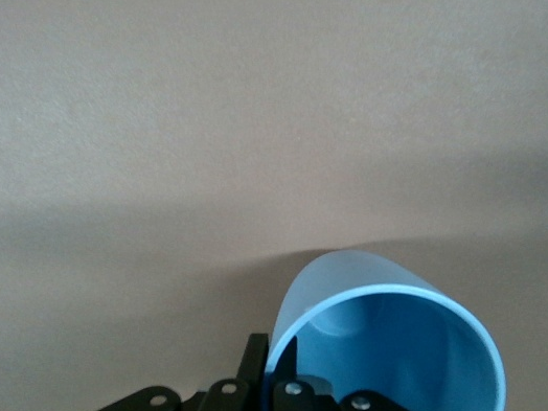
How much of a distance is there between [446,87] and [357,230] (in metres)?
0.088

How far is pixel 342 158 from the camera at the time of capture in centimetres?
21.6

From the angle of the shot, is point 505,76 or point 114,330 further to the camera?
point 114,330

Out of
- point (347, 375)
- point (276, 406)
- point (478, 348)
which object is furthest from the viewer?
point (347, 375)

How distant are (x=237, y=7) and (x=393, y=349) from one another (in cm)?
18.8

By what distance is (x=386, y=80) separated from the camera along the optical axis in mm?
209

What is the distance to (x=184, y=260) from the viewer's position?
0.752ft

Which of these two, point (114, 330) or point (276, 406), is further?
point (114, 330)

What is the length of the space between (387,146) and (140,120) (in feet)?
0.431

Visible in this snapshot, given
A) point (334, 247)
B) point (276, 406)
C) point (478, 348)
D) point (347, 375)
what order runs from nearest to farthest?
point (276, 406)
point (478, 348)
point (347, 375)
point (334, 247)

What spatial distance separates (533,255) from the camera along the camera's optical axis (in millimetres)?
217

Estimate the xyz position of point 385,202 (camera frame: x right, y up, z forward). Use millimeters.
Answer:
(61, 2, 218)

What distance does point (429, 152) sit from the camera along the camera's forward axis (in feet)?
0.698

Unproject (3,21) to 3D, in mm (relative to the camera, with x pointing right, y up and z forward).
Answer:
(-136, 93, 216)

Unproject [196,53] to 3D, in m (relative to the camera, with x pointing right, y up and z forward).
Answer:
(-0.040, 0.078, 0.213)

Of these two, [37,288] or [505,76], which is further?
[37,288]

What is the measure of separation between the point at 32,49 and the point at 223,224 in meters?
0.132

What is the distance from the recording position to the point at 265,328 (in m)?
0.232

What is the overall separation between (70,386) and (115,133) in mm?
154

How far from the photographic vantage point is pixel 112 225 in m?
0.228

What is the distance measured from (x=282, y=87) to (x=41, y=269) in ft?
0.555

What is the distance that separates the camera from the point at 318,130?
0.704 ft

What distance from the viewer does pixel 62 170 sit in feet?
0.740
